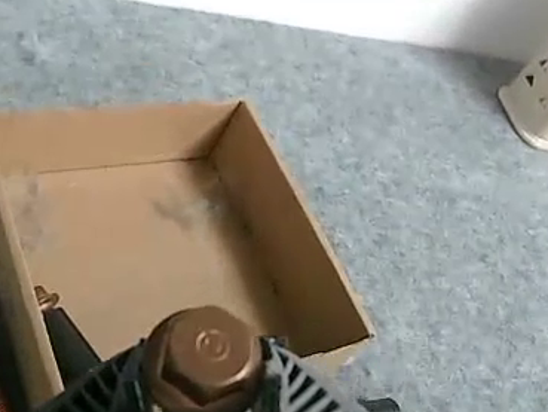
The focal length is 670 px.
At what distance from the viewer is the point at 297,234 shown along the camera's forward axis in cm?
36.5

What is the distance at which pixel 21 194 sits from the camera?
346 millimetres

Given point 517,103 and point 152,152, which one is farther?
point 517,103

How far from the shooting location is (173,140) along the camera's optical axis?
0.398 meters

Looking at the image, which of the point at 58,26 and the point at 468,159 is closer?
the point at 58,26

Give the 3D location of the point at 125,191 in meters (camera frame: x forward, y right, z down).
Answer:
(0.380, -0.085, -0.009)

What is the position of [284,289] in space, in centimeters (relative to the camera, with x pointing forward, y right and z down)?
(38.0, 0.6, 4.7)

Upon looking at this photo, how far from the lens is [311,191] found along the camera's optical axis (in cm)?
45.0

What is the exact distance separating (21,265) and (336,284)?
15.8 centimetres

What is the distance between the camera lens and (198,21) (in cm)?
51.6

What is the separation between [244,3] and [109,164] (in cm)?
21.0

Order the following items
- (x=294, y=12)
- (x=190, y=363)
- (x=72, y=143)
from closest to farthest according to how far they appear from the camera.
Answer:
(x=190, y=363), (x=72, y=143), (x=294, y=12)

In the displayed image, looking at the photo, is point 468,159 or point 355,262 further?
point 468,159

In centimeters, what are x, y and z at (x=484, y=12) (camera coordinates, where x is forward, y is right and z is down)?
(62.6, 18.2, -16.7)

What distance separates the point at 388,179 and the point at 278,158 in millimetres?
145

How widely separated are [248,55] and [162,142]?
0.150 meters

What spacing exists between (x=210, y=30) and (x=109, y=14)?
0.078 meters

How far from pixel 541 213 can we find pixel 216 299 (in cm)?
30.8

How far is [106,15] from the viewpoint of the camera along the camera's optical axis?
473mm

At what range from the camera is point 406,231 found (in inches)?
18.33

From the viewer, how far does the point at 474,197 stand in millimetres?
525

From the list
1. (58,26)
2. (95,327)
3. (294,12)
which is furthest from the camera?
(294,12)

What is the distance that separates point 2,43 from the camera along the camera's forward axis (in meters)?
0.415
